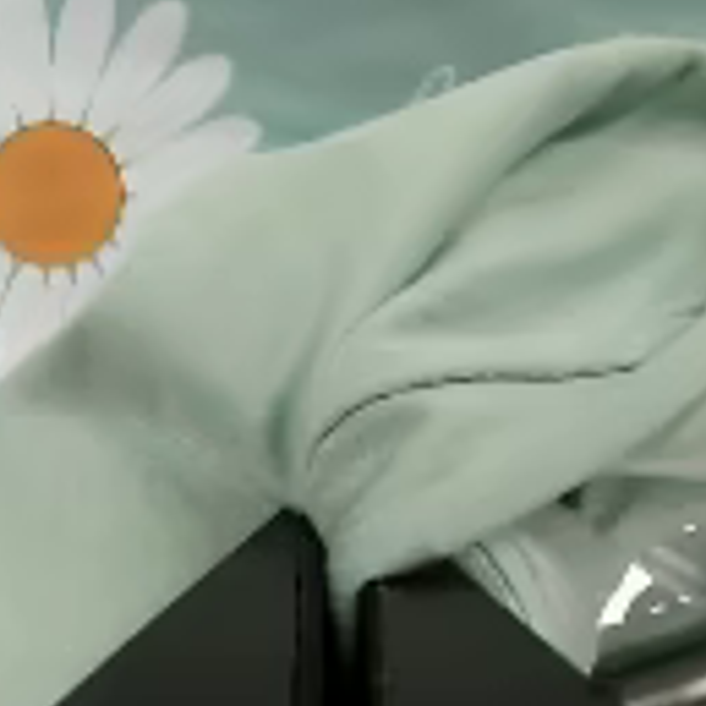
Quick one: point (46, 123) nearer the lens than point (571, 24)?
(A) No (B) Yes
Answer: (B)
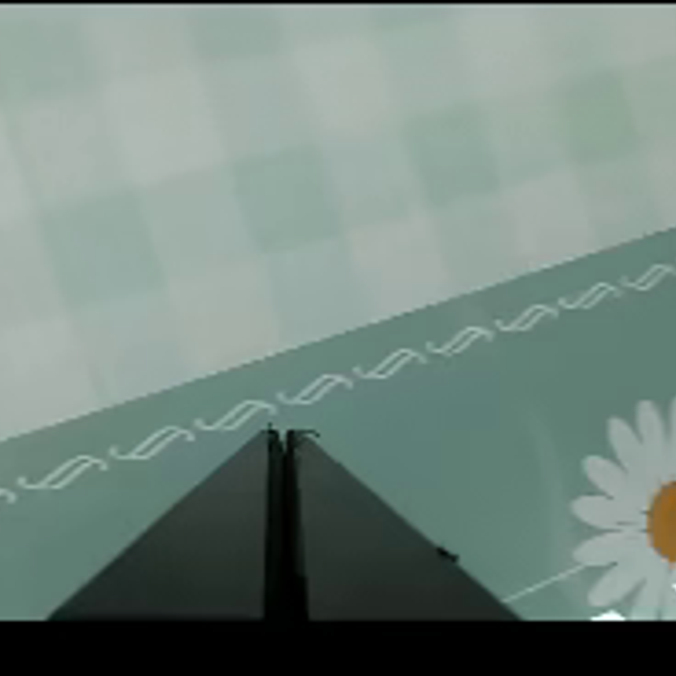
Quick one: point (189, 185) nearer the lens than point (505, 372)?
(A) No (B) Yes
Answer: (B)
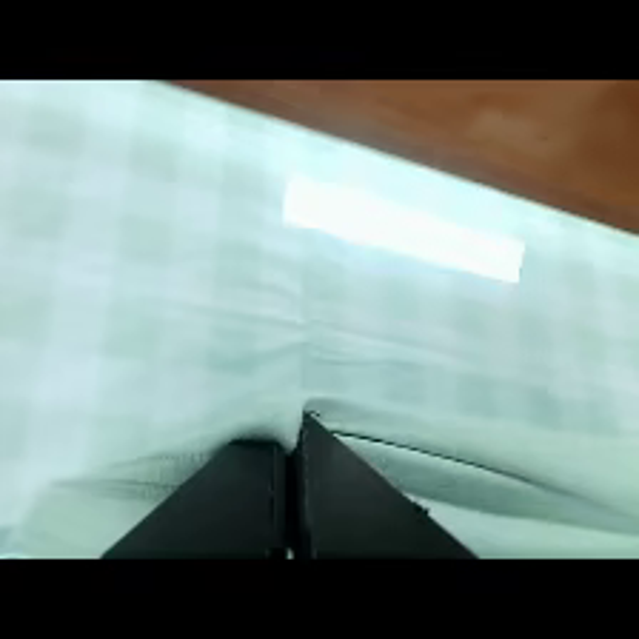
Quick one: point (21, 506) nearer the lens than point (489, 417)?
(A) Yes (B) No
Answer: (A)
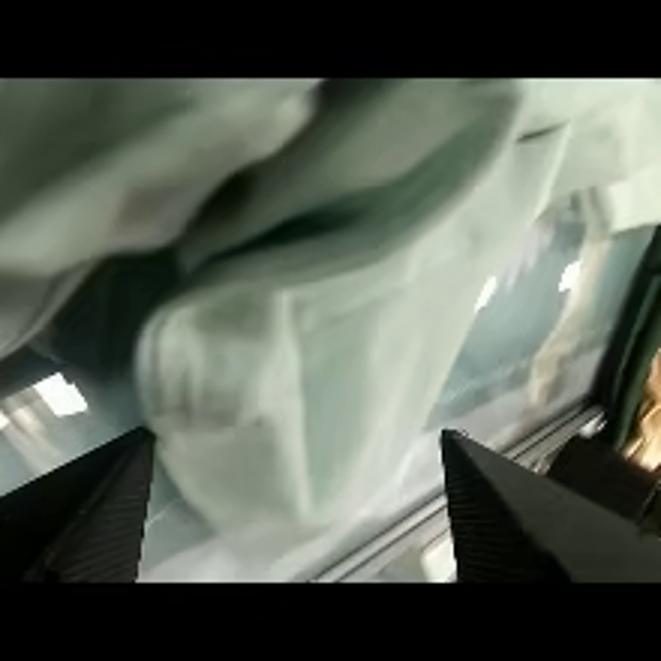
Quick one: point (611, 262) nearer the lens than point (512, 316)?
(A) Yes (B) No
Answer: (B)
